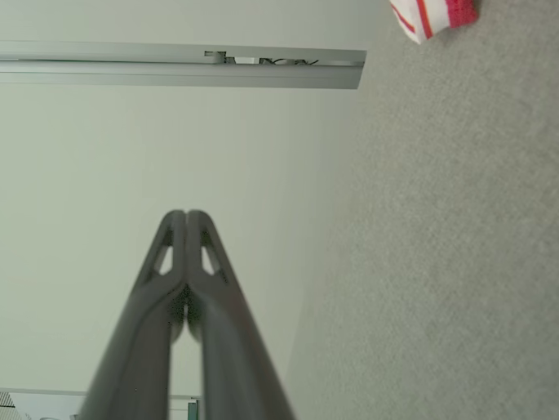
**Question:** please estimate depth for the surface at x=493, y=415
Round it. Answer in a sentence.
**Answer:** From the look of it, the surface at x=493, y=415 is 8 inches from the camera.

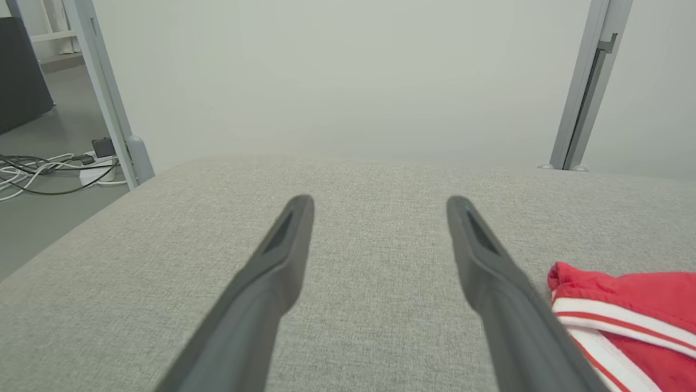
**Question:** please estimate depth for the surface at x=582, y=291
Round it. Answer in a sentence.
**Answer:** From the look of it, the surface at x=582, y=291 is 8 inches from the camera.

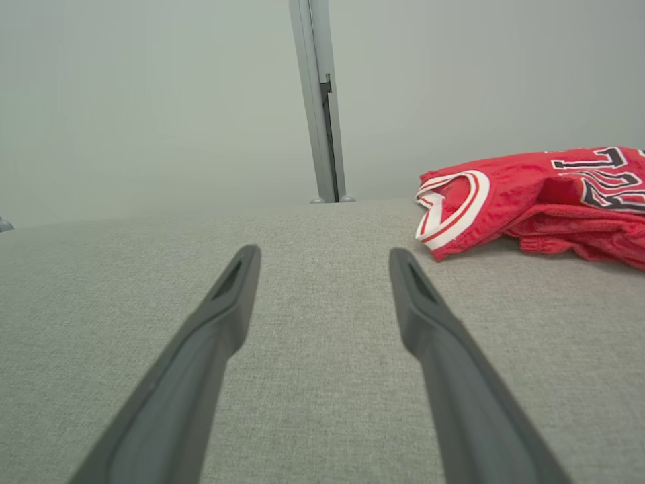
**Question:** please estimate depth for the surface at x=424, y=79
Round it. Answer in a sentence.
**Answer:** From the look of it, the surface at x=424, y=79 is 24 inches from the camera.

